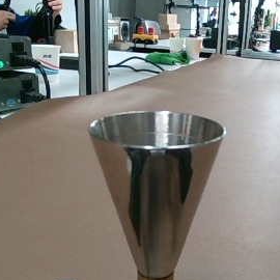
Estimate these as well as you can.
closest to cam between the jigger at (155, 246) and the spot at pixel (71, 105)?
Should be the jigger at (155, 246).
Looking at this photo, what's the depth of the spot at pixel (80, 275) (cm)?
About 25.6 cm.
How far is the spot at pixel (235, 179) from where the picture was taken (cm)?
I'd say 40.5 cm.
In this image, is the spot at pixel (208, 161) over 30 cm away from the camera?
nope
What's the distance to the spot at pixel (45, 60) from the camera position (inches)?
40.7 in from the camera.
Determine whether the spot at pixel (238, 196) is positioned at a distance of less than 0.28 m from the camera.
nope
